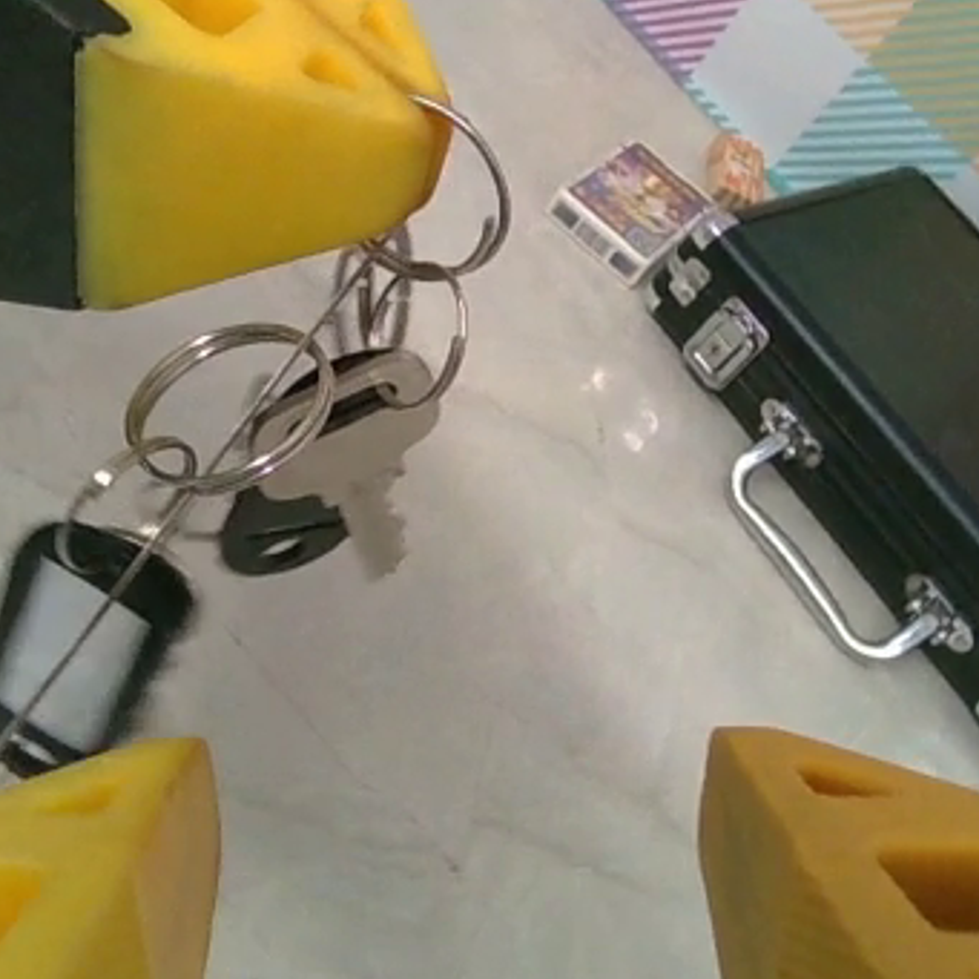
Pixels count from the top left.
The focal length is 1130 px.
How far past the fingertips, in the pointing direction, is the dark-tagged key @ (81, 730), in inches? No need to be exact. The along-axis distance from the fingertips to the dark-tagged key @ (81, 730) works out to 7 in.
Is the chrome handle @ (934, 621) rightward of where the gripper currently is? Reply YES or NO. YES
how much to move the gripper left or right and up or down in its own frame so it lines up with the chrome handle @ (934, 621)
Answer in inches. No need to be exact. Aligning the claw with the chrome handle @ (934, 621) in the tool frame takes 8 in to the right and 9 in down.
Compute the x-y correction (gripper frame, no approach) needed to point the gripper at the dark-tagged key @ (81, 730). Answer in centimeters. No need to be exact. The sideways and vertical offset from the gripper's axis to the dark-tagged key @ (81, 730) is 10 cm to the left and 15 cm down.
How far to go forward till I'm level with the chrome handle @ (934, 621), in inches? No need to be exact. For the fingertips to be even with the chrome handle @ (934, 621), the arm must advance 12 in.
